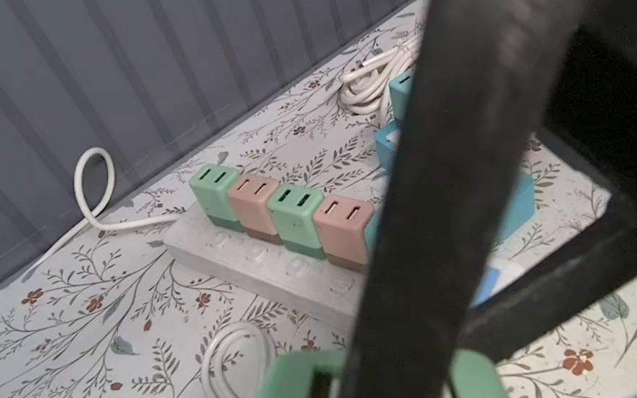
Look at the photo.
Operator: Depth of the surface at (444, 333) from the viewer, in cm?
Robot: 4.5 centimetres
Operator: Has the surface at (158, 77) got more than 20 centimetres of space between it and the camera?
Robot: Yes
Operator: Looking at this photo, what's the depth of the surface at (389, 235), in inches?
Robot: 1.7 inches
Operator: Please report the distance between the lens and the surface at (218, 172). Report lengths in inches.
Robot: 16.0 inches
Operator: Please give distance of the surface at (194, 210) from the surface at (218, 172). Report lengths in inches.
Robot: 2.6 inches
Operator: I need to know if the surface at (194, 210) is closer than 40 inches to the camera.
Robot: Yes
